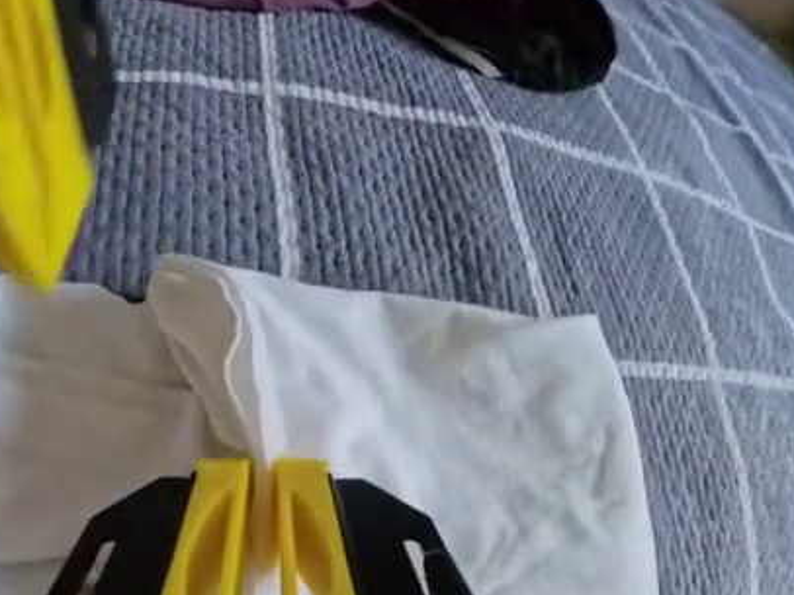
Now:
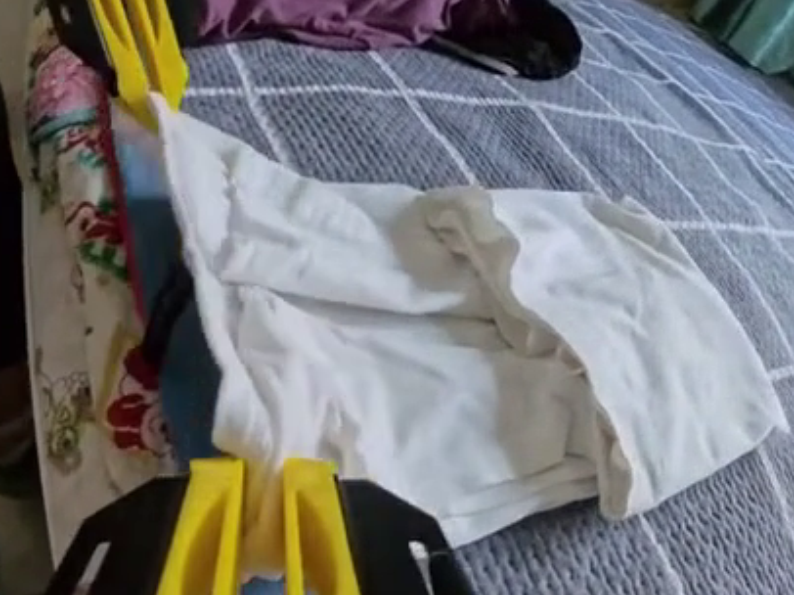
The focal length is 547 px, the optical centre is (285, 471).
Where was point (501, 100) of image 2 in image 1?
[443, 115]
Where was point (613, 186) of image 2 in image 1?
[569, 292]
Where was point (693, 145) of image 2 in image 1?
[742, 231]
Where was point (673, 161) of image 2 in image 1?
[700, 254]
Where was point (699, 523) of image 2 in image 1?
out of view
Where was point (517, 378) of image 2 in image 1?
out of view
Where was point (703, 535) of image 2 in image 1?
out of view
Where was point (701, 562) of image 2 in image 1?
out of view
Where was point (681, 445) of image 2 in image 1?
out of view
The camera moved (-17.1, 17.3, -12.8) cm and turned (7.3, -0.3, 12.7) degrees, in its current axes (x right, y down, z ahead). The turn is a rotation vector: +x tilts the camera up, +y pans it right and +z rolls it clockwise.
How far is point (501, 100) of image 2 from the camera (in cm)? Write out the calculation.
In image 1: (443, 115)
Lens distortion: too large to triangulate
Depth ≈ 47.7 cm
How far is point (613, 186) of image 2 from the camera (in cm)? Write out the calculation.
In image 1: (569, 292)
Lens distortion: too large to triangulate
Depth ≈ 44.4 cm
